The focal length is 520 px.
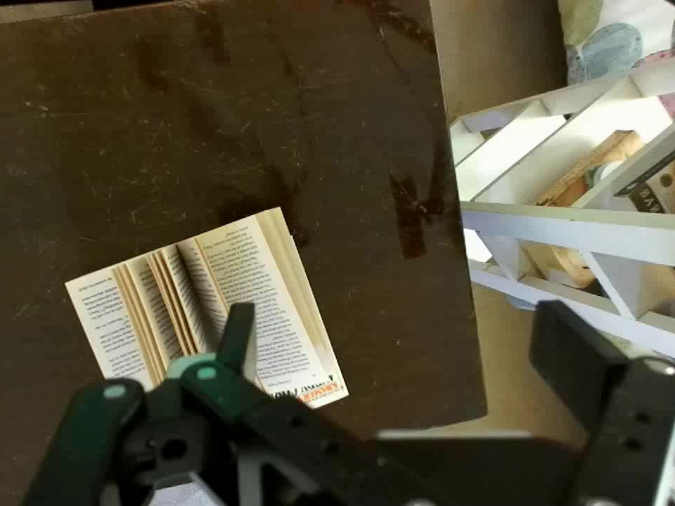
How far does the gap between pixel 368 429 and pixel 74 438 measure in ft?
1.66

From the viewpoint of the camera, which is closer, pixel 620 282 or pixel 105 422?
pixel 105 422

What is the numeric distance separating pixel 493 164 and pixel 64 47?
2.518ft

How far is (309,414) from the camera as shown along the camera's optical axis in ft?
0.31

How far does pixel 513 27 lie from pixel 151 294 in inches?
46.13

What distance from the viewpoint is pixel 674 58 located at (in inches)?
28.24

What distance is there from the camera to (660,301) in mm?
573

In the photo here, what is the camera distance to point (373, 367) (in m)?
0.56

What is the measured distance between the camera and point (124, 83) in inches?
19.30

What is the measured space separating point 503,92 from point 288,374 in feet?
3.40

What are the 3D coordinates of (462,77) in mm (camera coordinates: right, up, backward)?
(296, 420, -1264)

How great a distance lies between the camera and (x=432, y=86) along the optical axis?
53.9 centimetres

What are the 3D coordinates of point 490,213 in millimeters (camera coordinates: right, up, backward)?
(193, 50, -672)

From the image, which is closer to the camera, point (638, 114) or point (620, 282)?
point (620, 282)

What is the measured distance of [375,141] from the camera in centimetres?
53.5

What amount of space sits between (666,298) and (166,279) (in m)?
0.51

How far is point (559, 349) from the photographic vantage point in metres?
0.15

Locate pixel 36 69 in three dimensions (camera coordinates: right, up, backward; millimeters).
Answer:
(-288, 176, -476)

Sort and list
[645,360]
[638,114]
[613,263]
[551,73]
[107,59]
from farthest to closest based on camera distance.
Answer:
[551,73], [638,114], [613,263], [107,59], [645,360]

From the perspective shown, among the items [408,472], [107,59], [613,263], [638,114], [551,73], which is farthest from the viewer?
[551,73]

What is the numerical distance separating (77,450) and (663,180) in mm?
589

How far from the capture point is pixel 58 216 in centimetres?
49.2

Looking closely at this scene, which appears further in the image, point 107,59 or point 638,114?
point 638,114
